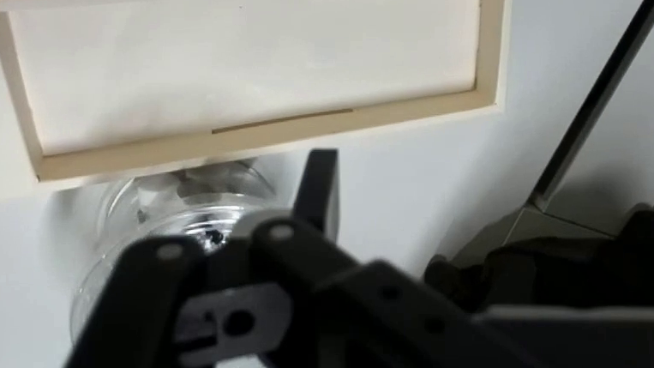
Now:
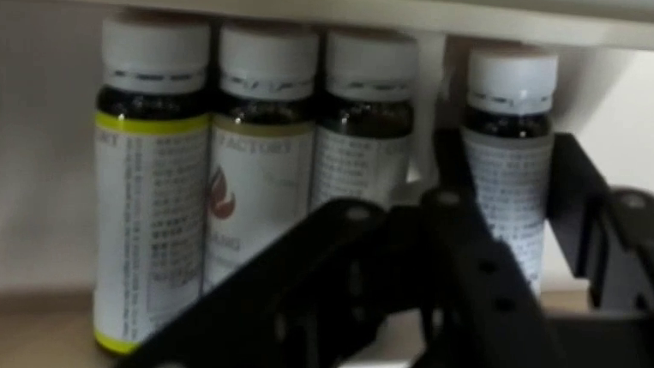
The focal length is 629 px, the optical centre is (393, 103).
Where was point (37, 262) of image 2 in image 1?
out of view
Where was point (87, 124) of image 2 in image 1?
out of view
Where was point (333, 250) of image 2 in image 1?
on the gripper
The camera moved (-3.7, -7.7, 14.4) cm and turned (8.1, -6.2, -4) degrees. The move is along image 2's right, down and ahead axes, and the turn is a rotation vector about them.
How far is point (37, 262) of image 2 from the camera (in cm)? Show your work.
Same point in image 1: out of view, so can't triangulate
Depth ≈ 15.3 cm
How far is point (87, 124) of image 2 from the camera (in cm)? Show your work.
Same point in image 1: out of view, so can't triangulate
Depth ≈ 14.7 cm
